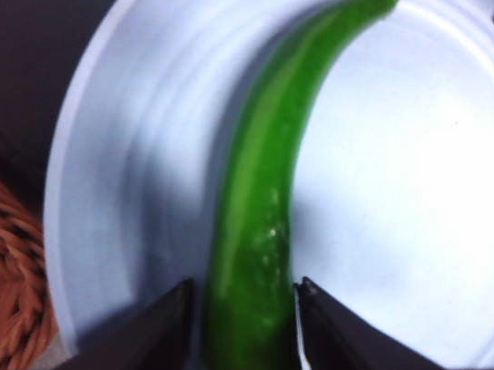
Q1. Report the distance the blue plate at (130, 107) lies ahead of the fingertips along the gripper's heading. Answer in a sentence.
A1. Measured along the approach axis, the fingertips are short of the blue plate at (130, 107) by 0.6 centimeters.

Q2. gripper cam: up or down to line up with the pepper at (254, 236)? Answer in a sentence.
A2. Going by the hand-eye camera, the hand must shift toward the pepper at (254, 236) up.

Q3. If the gripper were to line up with the blue plate at (130, 107), would it shift left or right? Answer in a sentence.
A3. In the photo, the blue plate at (130, 107) is found to the left of the gripper.

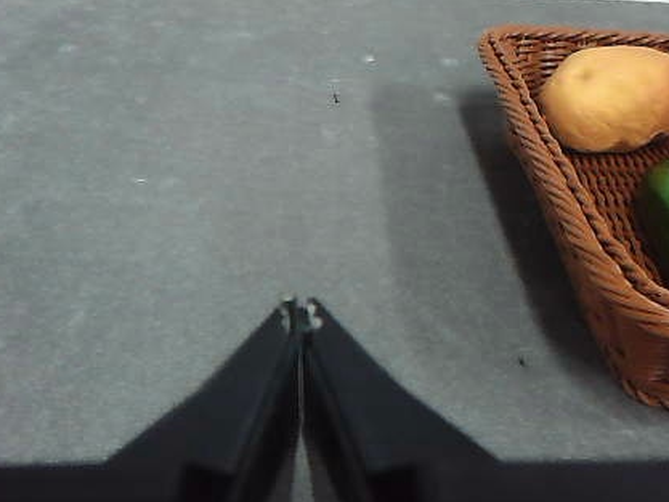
Q4. Report the distance the tan potato at (616, 95) lies ahead of the fingertips along the gripper's heading. Answer in a sentence.
A4. Measured along the approach axis, the fingertips are short of the tan potato at (616, 95) by 28.1 centimeters.

Q5. If the gripper were to line up with the tan potato at (616, 95), would it shift left or right? Answer in a sentence.
A5. In the photo, the tan potato at (616, 95) is found to the right of the gripper.

